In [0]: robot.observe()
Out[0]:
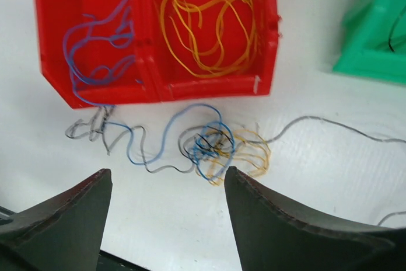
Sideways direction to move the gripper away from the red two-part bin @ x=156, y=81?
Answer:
right
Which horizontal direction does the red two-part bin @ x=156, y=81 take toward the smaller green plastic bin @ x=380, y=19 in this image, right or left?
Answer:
right
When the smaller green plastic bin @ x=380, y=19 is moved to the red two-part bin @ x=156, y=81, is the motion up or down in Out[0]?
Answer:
down
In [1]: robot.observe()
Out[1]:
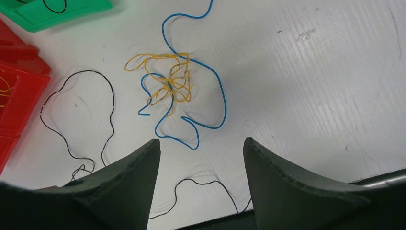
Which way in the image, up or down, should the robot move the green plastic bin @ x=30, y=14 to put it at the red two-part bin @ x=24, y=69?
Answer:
down
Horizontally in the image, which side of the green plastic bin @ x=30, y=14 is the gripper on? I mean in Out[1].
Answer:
right
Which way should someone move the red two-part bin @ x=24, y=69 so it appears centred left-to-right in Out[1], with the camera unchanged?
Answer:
right
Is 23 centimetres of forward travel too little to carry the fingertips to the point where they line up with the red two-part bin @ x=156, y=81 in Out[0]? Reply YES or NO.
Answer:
NO
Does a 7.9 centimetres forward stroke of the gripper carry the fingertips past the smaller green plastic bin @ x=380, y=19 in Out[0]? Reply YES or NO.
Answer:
NO
